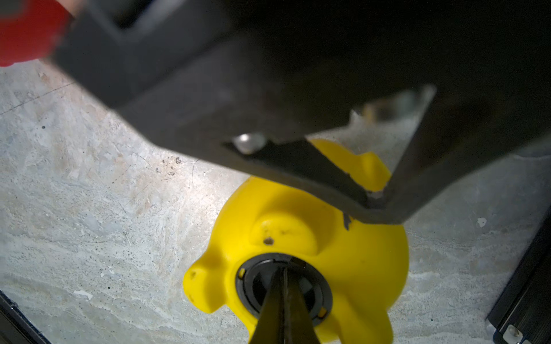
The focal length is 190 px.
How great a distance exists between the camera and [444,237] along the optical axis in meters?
0.18

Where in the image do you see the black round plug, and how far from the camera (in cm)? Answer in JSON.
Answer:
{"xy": [313, 286], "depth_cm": 8.6}

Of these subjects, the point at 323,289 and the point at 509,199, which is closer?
the point at 323,289

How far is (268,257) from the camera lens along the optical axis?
3.38 inches

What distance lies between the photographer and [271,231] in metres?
0.07

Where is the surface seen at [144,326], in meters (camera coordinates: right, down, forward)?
(-0.158, 0.169, 0.224)

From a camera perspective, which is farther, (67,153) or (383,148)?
(67,153)

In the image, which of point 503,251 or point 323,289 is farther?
point 503,251

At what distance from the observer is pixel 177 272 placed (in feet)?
0.68

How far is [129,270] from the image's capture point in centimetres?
21.1

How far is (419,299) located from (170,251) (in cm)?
25.8

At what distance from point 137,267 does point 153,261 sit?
22 millimetres

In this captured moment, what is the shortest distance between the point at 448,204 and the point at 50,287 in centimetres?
42.9

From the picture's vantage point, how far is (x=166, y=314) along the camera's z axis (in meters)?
0.22

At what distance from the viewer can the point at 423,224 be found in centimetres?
18.0

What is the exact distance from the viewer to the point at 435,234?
18.1 centimetres

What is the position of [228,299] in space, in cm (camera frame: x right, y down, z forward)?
(-2.6, 6.1, 9.7)

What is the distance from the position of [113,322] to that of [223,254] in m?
0.25
